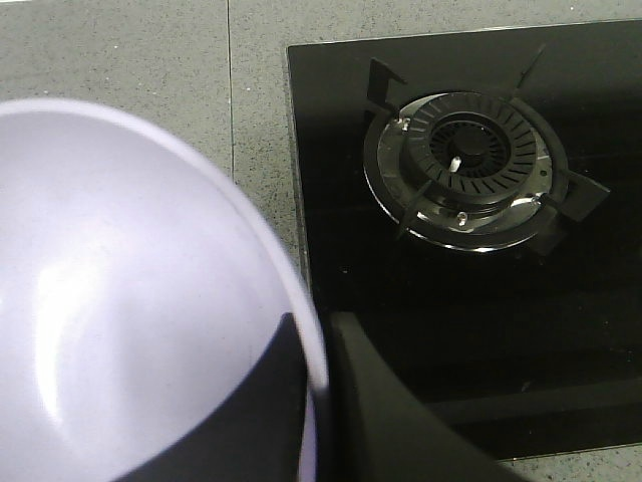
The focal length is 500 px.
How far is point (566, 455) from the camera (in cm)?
34.4
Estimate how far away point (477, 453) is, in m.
0.066
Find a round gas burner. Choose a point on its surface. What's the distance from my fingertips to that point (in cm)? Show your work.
Where the fingertips would meet: pixel (323, 351), depth ≈ 12.0 cm
Round gas burner: pixel (459, 170), depth ≈ 42.5 cm
Ahead = object depth - fingertip depth = 42.5 - 12.0 = 30.5 cm
Right of the fingertips ≈ 11.6 cm
Down from the fingertips ≈ -7.9 cm
Total distance = √(ahead² + right² + down²) = √(30.5² + 11.6² + (-7.9)²) = 33.6 cm
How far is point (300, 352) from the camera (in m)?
0.096
